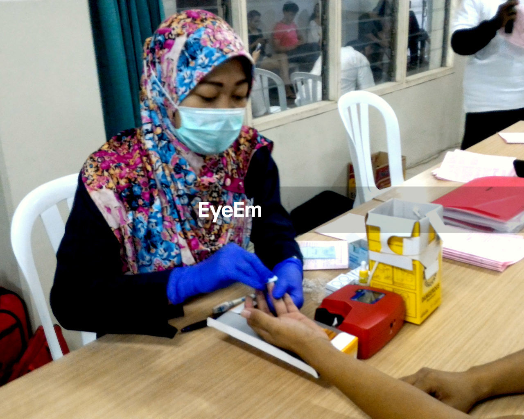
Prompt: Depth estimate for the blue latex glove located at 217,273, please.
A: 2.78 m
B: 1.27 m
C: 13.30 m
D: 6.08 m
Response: B

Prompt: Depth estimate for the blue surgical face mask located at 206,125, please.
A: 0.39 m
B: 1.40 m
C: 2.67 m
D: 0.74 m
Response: B

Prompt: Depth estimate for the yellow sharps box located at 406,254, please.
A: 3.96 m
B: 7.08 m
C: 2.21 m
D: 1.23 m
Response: D

